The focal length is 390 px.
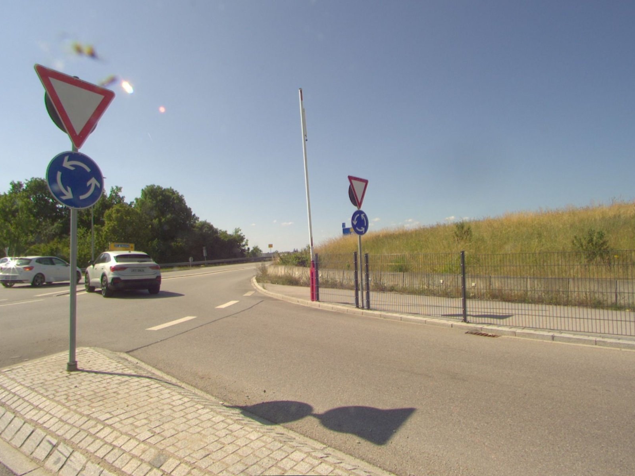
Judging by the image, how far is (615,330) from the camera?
739 cm

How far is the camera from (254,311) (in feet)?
30.8

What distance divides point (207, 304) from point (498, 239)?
13.8 m

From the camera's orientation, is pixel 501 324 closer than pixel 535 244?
Yes

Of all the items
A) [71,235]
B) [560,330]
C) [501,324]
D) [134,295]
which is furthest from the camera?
[71,235]

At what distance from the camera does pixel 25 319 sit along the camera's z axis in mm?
8272

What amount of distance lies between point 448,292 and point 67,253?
4299 centimetres

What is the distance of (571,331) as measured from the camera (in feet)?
23.4

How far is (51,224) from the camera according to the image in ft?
161

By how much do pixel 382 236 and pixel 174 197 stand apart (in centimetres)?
4765

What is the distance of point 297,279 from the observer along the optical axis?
702 inches

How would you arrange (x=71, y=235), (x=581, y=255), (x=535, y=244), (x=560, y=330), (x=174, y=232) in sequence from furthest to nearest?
(x=174, y=232) → (x=71, y=235) → (x=535, y=244) → (x=581, y=255) → (x=560, y=330)

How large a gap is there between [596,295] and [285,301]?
815 cm

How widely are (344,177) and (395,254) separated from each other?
38.1ft

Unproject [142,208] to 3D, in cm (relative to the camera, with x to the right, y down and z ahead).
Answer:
(-2688, -443, 5830)

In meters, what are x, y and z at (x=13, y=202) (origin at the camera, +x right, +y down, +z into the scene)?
(-33.38, -3.81, 40.98)

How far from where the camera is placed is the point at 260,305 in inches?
416

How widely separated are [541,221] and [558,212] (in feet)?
4.61

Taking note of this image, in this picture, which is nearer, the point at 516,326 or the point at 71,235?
the point at 516,326

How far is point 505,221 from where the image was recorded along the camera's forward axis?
881 inches

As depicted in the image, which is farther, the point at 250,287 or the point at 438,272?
the point at 250,287

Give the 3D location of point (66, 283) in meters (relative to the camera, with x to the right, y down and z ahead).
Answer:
(-13.01, 2.26, 19.49)

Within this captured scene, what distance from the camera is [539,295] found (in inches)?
442
